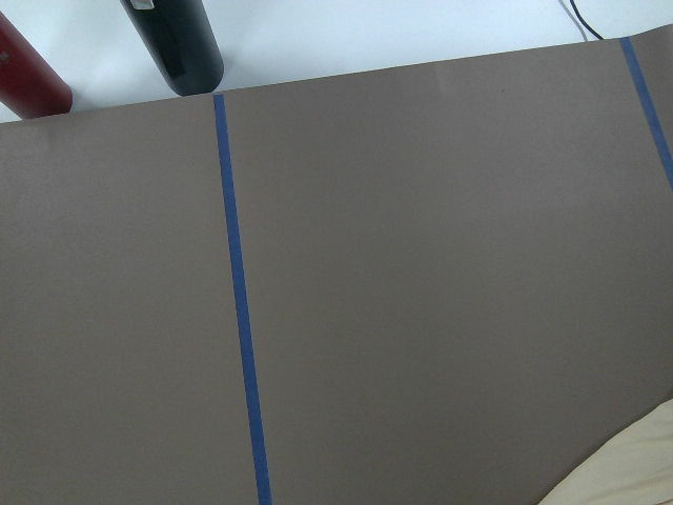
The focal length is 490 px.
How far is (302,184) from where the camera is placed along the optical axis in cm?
42.4

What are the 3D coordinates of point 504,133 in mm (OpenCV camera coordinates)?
(152, -112, 446)

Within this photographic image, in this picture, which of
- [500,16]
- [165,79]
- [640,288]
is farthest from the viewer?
[500,16]

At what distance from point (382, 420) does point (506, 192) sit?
0.731ft

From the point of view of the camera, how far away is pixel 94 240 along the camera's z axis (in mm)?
403

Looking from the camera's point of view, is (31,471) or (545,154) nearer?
(31,471)

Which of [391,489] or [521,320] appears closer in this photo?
[391,489]

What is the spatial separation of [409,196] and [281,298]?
14.2 centimetres

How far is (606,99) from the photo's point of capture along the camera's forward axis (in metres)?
0.460

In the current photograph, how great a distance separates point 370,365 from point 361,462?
7.2 centimetres

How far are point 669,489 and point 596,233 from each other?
0.207 metres

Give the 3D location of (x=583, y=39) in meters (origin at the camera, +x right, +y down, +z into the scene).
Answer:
(0.301, -0.264, 0.597)

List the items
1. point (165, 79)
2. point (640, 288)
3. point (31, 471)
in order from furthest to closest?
point (165, 79) → point (640, 288) → point (31, 471)

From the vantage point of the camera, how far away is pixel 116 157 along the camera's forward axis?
1.385 feet

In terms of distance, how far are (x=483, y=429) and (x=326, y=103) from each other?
1.007 feet

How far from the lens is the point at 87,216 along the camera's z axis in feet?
1.339

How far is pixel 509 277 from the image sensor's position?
1.355 feet

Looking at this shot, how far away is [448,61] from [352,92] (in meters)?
0.098

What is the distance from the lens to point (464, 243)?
0.418 meters

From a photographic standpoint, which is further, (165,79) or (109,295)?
(165,79)

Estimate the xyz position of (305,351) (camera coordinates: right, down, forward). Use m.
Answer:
(-0.025, 0.077, 0.390)

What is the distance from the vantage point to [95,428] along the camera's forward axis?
0.368m

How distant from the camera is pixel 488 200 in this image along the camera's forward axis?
0.429m
